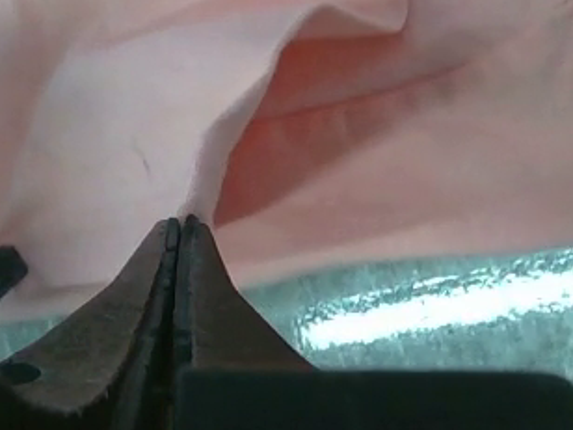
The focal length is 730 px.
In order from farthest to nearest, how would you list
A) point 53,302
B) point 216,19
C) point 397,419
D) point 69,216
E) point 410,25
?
1. point 53,302
2. point 69,216
3. point 216,19
4. point 410,25
5. point 397,419

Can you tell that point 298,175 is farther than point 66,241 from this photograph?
No

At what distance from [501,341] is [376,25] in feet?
0.297

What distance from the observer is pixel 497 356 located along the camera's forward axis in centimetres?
20.7

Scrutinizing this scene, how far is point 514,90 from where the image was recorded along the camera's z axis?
183 mm

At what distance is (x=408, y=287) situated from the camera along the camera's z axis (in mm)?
217

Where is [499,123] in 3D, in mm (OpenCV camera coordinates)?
(53, -23, 189)

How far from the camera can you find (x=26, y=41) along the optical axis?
26.6cm

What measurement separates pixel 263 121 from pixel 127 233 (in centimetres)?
6.4

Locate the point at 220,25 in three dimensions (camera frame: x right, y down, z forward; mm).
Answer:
(-20, -57, 215)

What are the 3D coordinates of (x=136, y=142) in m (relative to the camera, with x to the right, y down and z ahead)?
(-0.049, -0.024, 0.233)

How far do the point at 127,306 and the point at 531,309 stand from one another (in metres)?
0.132

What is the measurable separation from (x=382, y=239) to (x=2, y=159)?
0.487ft

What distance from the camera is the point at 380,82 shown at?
199 millimetres

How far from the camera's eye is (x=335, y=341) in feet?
0.776

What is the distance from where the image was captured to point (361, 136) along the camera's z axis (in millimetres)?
207

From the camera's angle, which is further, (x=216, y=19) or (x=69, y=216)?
(x=69, y=216)

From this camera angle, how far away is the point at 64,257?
0.878ft

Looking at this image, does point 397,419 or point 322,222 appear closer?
point 397,419

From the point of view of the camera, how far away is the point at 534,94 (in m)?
0.180

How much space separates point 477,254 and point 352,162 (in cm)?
4.1

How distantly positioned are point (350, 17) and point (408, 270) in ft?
0.242

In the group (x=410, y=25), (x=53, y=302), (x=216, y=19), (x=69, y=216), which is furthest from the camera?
(x=53, y=302)
